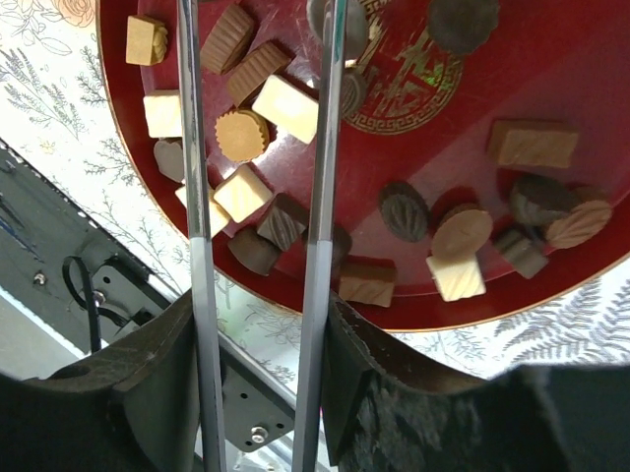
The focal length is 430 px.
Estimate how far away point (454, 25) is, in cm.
18.5
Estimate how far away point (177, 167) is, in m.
0.252
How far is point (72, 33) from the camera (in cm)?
25.0
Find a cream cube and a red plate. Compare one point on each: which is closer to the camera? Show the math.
Cream cube: at (243, 194), depth ~ 25.1 cm
Red plate: at (574, 64), depth ~ 20.0 cm
Compare the depths: 20.0 < 25.1
Closer: red plate
